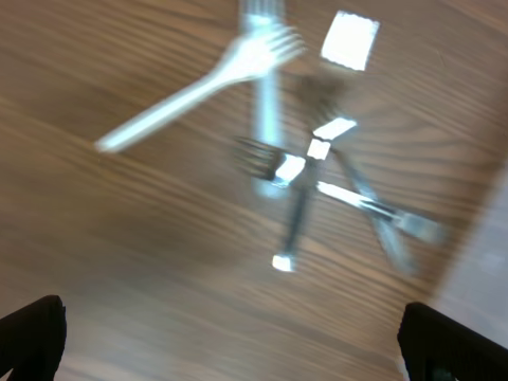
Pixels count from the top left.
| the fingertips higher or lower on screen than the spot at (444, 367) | higher |
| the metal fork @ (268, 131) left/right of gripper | right |
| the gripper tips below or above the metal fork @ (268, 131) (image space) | below |
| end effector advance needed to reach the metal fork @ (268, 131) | 189 millimeters |
